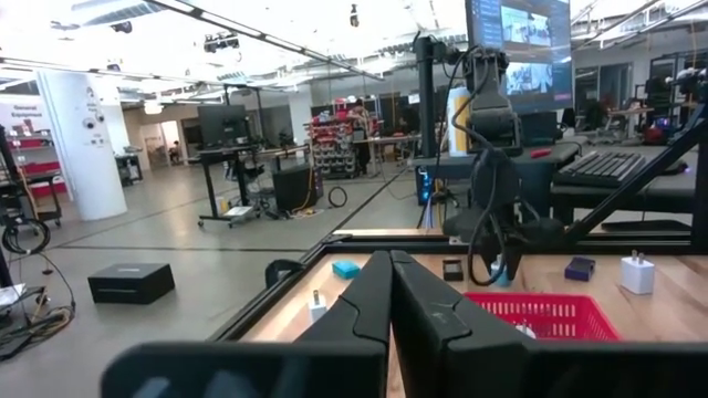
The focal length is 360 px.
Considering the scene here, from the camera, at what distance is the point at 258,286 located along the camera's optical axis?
260.7 centimetres

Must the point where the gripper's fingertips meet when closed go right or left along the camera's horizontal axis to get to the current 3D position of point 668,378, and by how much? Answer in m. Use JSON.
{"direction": "right", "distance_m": 0.021}

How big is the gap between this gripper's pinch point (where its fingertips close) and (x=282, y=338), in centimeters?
46.2

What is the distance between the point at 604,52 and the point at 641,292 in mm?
5380

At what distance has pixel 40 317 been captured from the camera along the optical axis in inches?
97.36

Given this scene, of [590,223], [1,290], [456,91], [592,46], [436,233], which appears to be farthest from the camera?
[592,46]

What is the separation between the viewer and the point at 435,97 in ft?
3.820

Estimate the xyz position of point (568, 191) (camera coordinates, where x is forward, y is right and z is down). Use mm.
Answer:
(941, 557, -28)

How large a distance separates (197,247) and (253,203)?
3.267ft

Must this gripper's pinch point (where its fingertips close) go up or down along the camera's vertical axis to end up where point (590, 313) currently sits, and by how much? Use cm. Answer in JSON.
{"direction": "down", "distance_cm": 11.2}

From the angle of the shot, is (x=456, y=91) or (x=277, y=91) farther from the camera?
(x=277, y=91)

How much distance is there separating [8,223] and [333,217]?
2.936 m

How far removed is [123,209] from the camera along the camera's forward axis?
501.2cm

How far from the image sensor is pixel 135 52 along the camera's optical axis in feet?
16.037

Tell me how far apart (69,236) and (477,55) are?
526.7cm

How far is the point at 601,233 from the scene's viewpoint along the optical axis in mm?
723

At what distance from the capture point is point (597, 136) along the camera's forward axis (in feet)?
15.155

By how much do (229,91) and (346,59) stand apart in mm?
1770

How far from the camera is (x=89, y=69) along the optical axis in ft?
15.372

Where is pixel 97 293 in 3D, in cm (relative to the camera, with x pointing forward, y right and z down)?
(267.8, -195.9, 69.0)

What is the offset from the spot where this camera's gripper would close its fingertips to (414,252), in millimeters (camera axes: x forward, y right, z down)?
(668, 114, 90)

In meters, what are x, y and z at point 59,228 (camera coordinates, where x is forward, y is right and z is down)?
(4.711, -3.963, 0.346)

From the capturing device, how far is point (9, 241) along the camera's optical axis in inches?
124.57

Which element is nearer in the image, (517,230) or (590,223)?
(517,230)

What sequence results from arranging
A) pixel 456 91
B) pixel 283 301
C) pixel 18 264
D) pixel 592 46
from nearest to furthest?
pixel 283 301 → pixel 456 91 → pixel 18 264 → pixel 592 46

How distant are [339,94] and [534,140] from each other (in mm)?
4456
